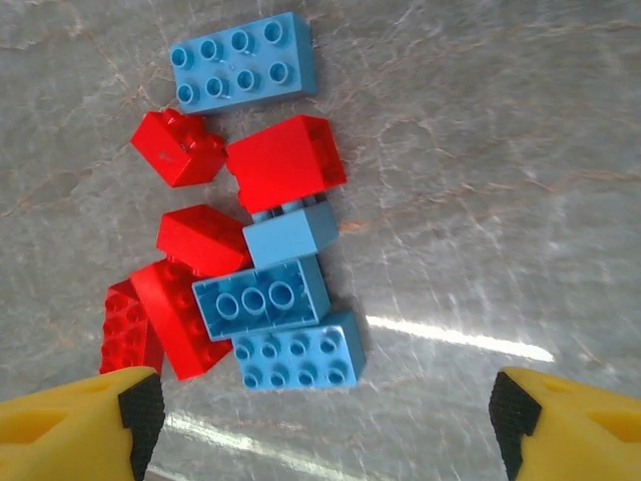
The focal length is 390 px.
Operator: Looking from the camera, where would a wedge on the red lego seen at x=185, y=154 stop it from drifting sideways into the small blue lego seen at x=283, y=296, right or left?
Robot: Right
Operator: Hauling the red lego seen at x=185, y=154 over to the small blue lego seen at x=283, y=296, which side of the red lego seen at x=185, y=154 is the leading side, left or right?
Robot: Right
